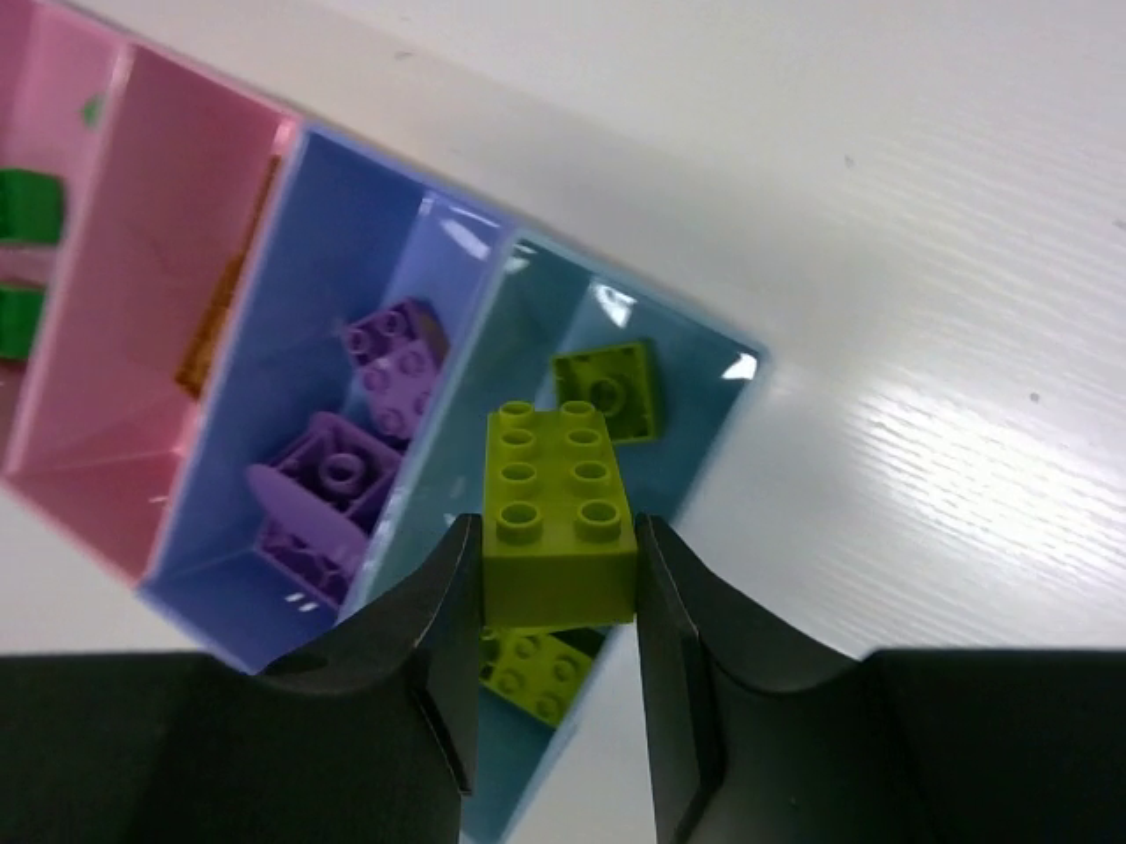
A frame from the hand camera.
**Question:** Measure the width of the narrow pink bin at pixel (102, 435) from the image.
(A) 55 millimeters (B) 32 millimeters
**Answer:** A

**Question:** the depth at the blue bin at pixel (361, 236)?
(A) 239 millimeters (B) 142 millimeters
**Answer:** A

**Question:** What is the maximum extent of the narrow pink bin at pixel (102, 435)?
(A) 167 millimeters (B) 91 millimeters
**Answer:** A

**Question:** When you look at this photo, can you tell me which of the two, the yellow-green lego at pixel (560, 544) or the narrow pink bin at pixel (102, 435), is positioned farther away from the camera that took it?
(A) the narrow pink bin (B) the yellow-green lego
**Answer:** A

